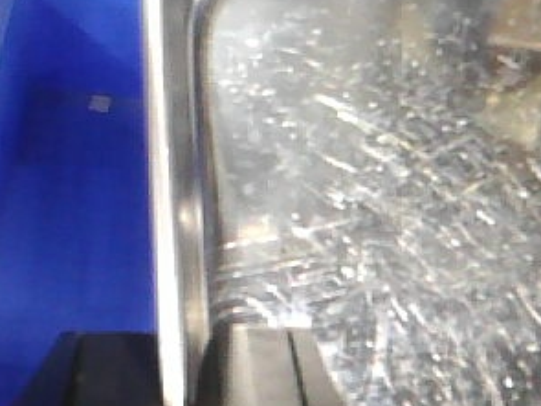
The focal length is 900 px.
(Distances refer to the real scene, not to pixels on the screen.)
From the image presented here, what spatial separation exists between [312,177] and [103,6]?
71.2 cm

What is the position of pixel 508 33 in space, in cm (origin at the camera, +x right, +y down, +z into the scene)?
(4.9, -3.6, 19.4)

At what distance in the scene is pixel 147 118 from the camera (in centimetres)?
13.8

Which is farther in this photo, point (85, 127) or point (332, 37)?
point (85, 127)

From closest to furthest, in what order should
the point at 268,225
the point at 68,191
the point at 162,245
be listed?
the point at 162,245, the point at 268,225, the point at 68,191

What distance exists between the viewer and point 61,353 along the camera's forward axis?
0.352 feet

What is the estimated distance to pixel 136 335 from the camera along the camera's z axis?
11.2 centimetres

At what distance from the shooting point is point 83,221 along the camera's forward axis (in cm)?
84.3

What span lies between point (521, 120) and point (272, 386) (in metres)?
0.109

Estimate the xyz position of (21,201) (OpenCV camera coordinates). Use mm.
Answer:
(-238, -1, 845)

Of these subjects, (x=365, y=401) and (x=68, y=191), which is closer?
(x=365, y=401)

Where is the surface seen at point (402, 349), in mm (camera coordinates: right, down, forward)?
(22, 25, 163)

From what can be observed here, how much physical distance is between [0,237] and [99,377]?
0.747 metres

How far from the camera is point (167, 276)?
11.6cm

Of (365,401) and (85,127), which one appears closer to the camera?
(365,401)

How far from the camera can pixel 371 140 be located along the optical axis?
0.580ft

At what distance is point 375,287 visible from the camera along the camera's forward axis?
0.164 meters

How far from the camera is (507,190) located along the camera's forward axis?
7.21 inches

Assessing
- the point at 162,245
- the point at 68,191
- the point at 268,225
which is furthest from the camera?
the point at 68,191

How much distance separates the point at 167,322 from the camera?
0.378ft

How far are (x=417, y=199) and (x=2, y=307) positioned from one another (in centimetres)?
66.0

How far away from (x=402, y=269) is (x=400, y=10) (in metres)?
0.056
